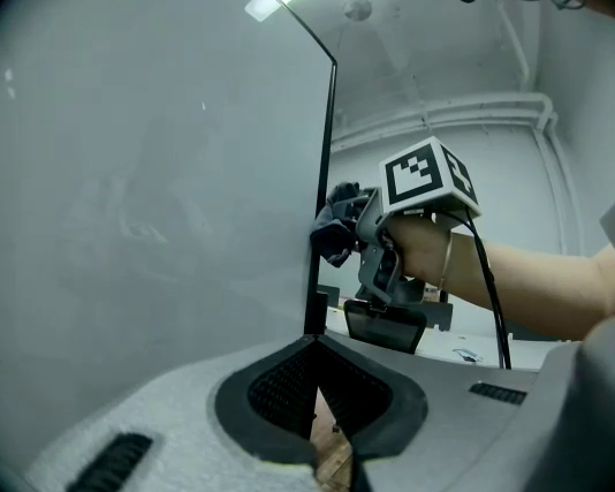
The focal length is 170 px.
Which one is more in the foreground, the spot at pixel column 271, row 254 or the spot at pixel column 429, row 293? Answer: spot at pixel column 271, row 254
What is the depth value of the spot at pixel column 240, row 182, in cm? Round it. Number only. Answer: 16
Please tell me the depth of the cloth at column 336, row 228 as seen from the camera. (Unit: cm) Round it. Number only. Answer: 23
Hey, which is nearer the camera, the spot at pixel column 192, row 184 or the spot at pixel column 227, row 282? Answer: spot at pixel column 192, row 184
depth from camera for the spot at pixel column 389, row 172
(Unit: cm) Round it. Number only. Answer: 16
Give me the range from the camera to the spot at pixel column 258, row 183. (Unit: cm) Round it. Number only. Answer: 18
